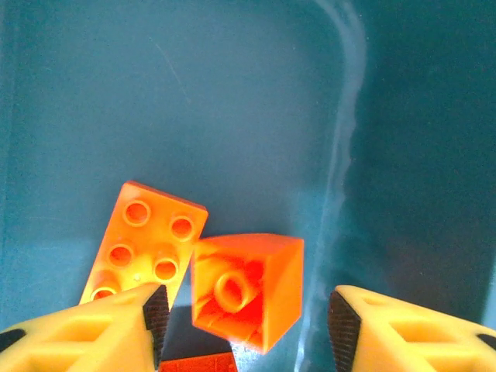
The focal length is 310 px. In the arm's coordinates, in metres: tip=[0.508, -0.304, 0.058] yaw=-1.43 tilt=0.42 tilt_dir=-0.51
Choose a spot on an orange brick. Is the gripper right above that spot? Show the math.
Orange brick: pixel (248, 288)
Going straight down, the gripper lands at: (241, 288)
Error right in the picture ≈ 0.002 m
Error up in the picture ≈ 0.000 m
Picture right, in the arm's axes = (cos(yaw), sin(yaw)) = (cos(-1.43), sin(-1.43)) = (0.140, -0.990)
Picture up, in the arm's axes = (-sin(yaw), cos(yaw)) = (0.990, 0.140)
Move = error right × picture right + error up × picture up = 0.002 × (0.140, -0.990) + 0.000 × (0.990, 0.140) = (0.000, -0.002) m
Target = tip + move = (0.508, -0.304) + (0.000, -0.002) = (0.508, -0.306) m
Distance to move = √(0.000² + (-0.002)²) = 0.002 m
Lined up (within 0.02 m)? 0.002 < 0.02, so yes
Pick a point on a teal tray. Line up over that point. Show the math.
Teal tray: pixel (232, 93)
Going straight down, the gripper lands at: (241, 288)
Error right in the picture ≈ 0.003 m
Error up in the picture ≈ 0.067 m
Picture right, in the arm's axes = (cos(yaw), sin(yaw)) = (cos(-1.43), sin(-1.43)) = (0.140, -0.990)
Picture up, in the arm's axes = (-sin(yaw), cos(yaw)) = (0.990, 0.140)
Move = error right × picture right + error up × picture up = 0.003 × (0.140, -0.990) + 0.067 × (0.990, 0.140) = (0.067, 0.006) m
Target = tip + move = (0.508, -0.304) + (0.067, 0.006) = (0.575, -0.298) m
Distance to move = √(0.067² + 0.006²) = 0.067 m
Lined up before moving (within 0.02 m)? 0.067 ≥ 0.02, so no
